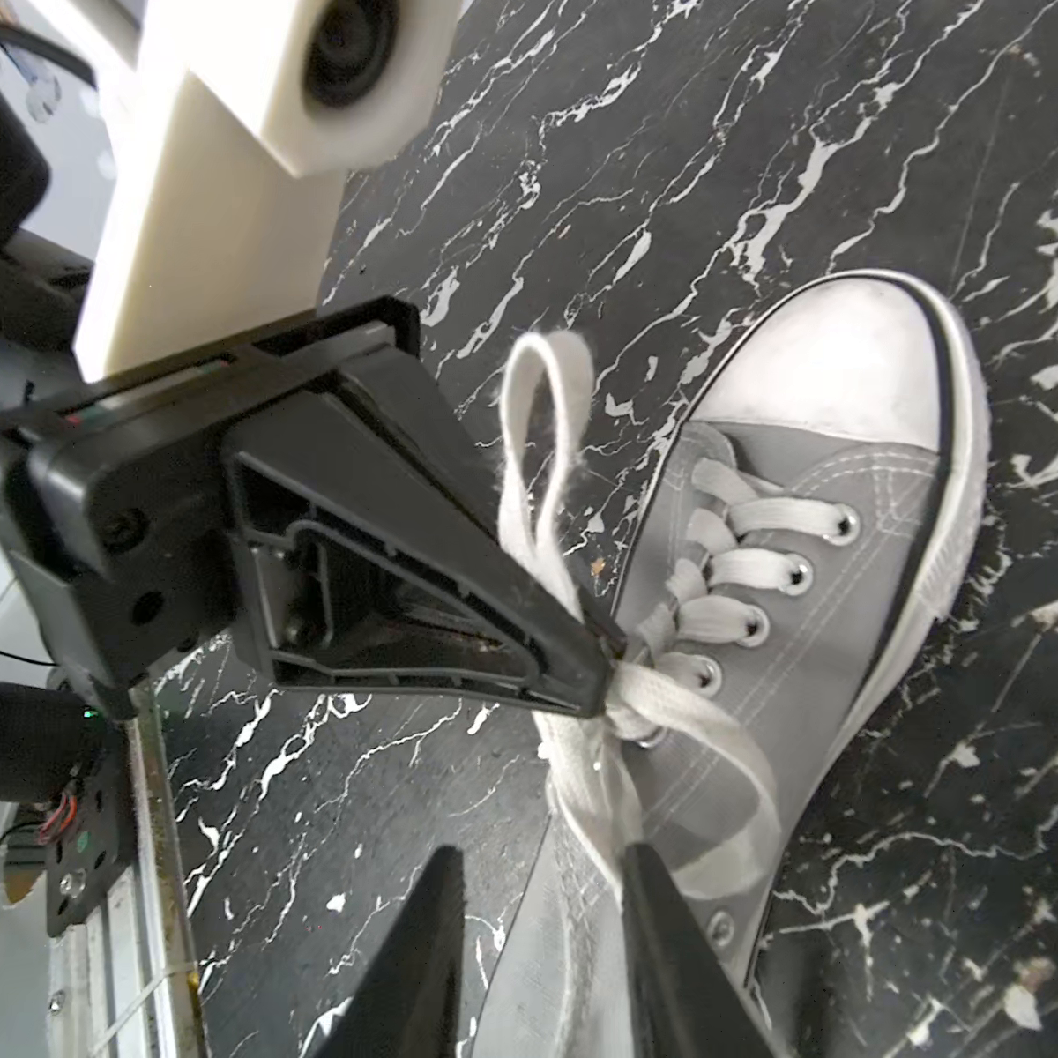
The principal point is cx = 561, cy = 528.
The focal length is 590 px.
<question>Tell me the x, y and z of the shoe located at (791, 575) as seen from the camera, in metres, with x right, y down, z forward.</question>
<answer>0.059, 0.009, 0.143</answer>
